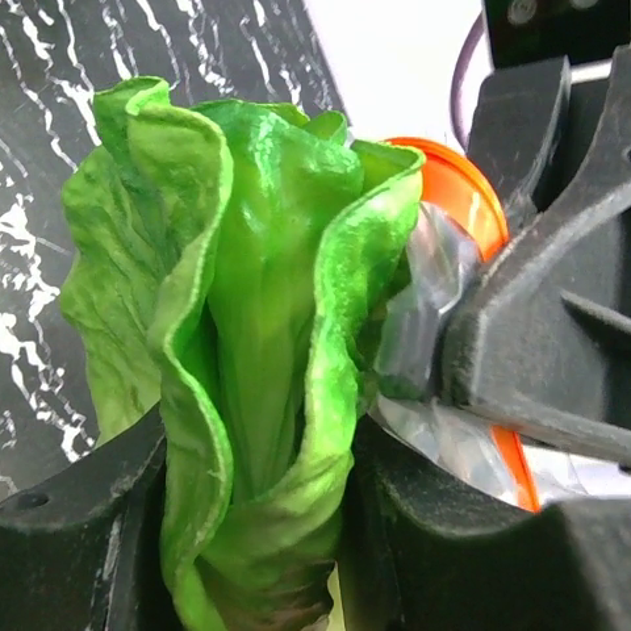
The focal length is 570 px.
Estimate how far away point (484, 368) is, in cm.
7.7
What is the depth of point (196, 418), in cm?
7.5
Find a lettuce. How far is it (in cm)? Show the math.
Pixel: (241, 217)
Endpoints: (161, 559), (261, 105)
Size in pixels = sqrt((261 - 161)^2 + (559 - 105)^2) = 465 px
Actual size: about 7.1 cm
Distance = focal length * actual size / size in pixels = 570 * 7.1 / 465 = 8.7 cm
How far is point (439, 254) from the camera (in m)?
0.087
